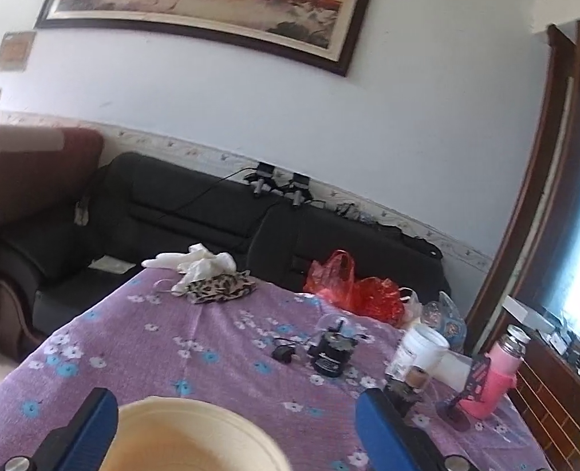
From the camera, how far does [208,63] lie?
5.542 feet

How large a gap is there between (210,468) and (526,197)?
1984 millimetres

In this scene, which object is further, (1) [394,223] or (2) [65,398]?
(1) [394,223]

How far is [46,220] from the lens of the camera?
1265 mm

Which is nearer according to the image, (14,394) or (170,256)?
(14,394)

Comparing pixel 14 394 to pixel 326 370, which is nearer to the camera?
pixel 14 394

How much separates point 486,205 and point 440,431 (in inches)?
69.88

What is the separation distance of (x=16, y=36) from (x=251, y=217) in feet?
6.701

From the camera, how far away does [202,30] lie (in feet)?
5.364

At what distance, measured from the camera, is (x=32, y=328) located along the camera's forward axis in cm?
105.2

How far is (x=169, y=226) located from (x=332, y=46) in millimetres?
1263

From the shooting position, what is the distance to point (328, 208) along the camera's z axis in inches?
72.62

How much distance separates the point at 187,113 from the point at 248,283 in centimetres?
133.0

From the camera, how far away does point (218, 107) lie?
174.5cm

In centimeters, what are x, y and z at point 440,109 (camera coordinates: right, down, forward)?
(85.2, -72.6, 176.6)

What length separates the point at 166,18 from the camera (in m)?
1.604

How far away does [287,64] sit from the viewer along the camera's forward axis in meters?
1.707

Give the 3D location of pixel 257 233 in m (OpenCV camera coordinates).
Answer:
(-0.146, -0.011, 1.583)

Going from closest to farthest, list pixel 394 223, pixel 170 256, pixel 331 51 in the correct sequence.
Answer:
pixel 170 256
pixel 331 51
pixel 394 223

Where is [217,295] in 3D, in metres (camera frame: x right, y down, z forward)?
(-0.137, 0.112, 0.649)

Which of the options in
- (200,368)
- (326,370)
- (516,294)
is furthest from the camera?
(516,294)

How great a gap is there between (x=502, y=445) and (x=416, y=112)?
168.3cm

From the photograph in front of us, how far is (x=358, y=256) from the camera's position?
5.369 ft
